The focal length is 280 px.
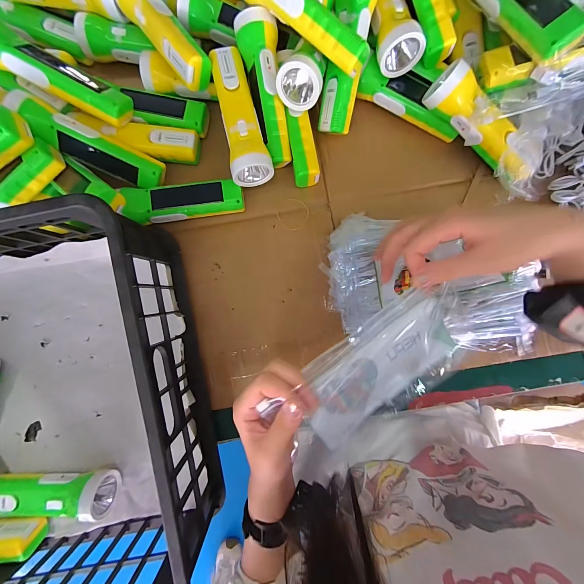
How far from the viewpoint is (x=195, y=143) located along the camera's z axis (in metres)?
0.380

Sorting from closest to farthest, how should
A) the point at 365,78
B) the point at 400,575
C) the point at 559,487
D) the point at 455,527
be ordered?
1. the point at 400,575
2. the point at 455,527
3. the point at 559,487
4. the point at 365,78

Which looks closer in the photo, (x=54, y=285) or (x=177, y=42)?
(x=177, y=42)

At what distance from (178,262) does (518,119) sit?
47.6 cm

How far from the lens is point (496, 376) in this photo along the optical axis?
383mm

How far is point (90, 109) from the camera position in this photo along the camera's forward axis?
34.4 cm

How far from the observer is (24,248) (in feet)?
1.080

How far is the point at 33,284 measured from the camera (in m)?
0.380

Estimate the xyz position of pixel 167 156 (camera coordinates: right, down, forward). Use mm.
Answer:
(-172, -188, 382)

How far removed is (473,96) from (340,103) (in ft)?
0.512

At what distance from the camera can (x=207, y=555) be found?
642 mm

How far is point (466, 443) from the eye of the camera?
396 mm

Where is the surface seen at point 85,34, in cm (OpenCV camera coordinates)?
(-28.5, -35.5, 37.9)

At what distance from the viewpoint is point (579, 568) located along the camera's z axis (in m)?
0.191

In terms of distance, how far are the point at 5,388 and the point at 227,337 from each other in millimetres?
315

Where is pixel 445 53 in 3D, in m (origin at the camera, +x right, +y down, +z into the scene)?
(0.187, -0.290, 0.336)

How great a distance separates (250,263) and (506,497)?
1.201ft

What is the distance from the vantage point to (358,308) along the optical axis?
1.226 feet

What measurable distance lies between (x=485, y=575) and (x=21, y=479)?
506mm

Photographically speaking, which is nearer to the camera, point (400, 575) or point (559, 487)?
point (400, 575)

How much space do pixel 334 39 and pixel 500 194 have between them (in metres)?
0.289

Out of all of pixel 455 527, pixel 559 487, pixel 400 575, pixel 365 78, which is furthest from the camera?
pixel 365 78

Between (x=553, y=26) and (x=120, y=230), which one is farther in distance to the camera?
(x=553, y=26)
